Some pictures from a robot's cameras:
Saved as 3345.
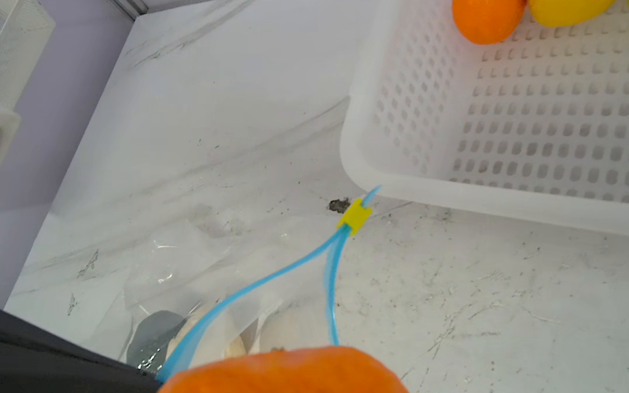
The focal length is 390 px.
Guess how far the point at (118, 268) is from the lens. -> 48.0 centimeters
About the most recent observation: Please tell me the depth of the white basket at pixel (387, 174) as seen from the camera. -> 24.1 centimeters
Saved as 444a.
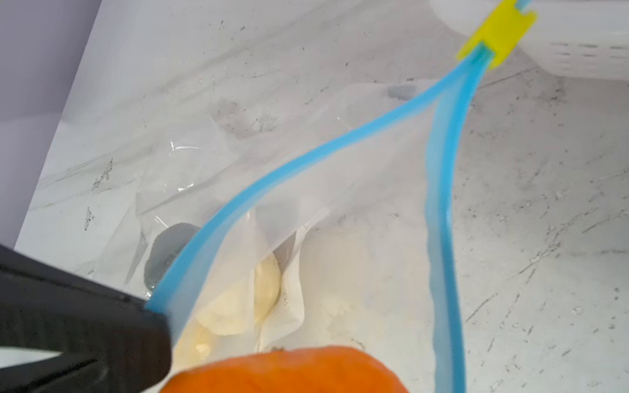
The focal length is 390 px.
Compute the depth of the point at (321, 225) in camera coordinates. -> 29.9 centimeters
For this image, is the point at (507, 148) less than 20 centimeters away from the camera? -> no
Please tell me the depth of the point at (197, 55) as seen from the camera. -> 43.2 centimeters
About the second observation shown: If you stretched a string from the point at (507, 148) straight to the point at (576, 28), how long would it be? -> 10.9 centimeters
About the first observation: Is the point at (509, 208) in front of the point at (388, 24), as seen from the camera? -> yes
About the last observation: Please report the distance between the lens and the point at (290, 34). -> 36.7 centimeters
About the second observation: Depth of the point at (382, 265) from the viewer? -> 26.9 centimeters
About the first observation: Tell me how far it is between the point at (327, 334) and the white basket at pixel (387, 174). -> 15.2 centimeters
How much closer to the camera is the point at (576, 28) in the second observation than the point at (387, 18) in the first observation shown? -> 13.8 centimeters
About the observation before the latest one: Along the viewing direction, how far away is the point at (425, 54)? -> 31.8 centimeters
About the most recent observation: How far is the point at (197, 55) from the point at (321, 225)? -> 25.0 centimeters
